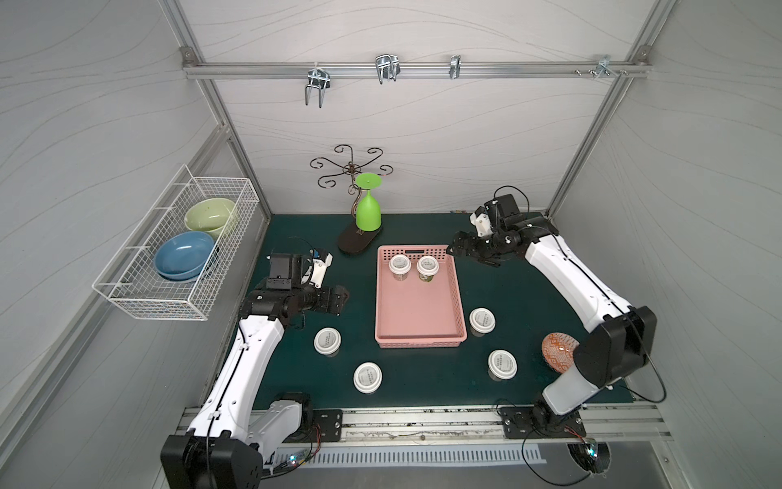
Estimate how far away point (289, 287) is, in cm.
59.0
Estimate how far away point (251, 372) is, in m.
0.445
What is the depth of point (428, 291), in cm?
101.0
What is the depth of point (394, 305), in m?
0.958
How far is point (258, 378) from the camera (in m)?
0.465
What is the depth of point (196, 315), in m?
0.589
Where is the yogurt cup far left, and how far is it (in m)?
(400, 264), 0.992 m
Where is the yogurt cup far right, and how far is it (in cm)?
(427, 265), 99.7 cm
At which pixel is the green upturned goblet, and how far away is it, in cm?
(367, 221), 93.2 cm
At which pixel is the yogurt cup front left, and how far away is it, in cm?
(367, 377), 76.5 cm
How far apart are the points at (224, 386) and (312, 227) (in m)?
0.828
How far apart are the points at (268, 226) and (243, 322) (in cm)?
79.0
